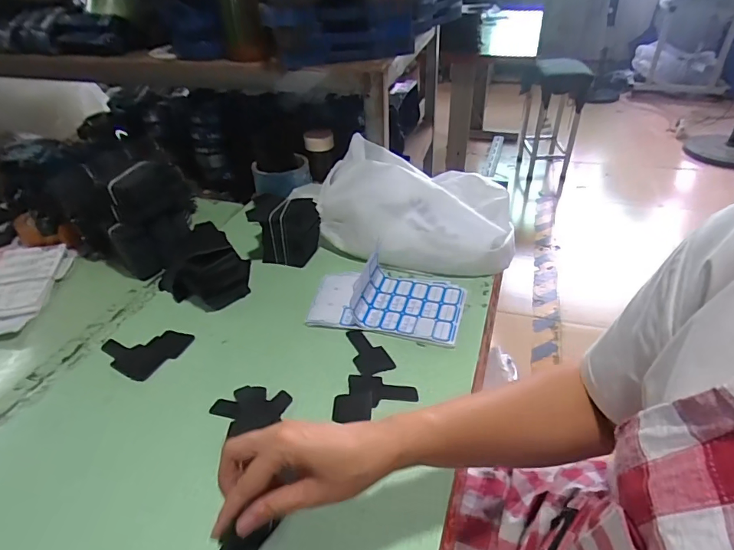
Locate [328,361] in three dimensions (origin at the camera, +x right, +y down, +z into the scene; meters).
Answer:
(-0.050, 0.113, 0.583)

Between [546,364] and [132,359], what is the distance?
1262mm

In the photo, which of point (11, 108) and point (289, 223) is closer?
point (289, 223)

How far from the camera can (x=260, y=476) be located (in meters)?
0.325

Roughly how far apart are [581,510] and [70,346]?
25.75 inches

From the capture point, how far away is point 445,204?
2.254 ft

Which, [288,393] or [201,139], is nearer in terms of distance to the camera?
[288,393]

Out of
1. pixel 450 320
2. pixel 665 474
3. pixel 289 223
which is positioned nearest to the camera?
pixel 665 474

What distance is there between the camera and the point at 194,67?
0.826 meters

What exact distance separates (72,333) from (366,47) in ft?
2.110

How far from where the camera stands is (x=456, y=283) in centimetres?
69.9

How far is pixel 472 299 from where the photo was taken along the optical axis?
669 mm

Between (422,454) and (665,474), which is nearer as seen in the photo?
(665,474)

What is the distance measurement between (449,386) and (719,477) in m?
0.370

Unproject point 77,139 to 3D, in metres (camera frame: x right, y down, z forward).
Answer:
(-0.824, -0.388, 1.274)

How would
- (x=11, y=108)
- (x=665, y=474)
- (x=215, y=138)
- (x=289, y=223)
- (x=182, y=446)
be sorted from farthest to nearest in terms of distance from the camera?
(x=11, y=108) → (x=215, y=138) → (x=289, y=223) → (x=182, y=446) → (x=665, y=474)

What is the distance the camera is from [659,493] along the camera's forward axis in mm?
205

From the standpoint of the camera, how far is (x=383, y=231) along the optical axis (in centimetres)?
73.2

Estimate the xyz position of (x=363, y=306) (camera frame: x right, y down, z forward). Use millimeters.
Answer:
(-5, 46, 640)

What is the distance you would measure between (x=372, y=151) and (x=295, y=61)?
19.5cm

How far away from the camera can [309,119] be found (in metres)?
1.009

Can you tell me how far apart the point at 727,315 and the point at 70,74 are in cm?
113.0

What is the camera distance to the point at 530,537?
0.413 metres
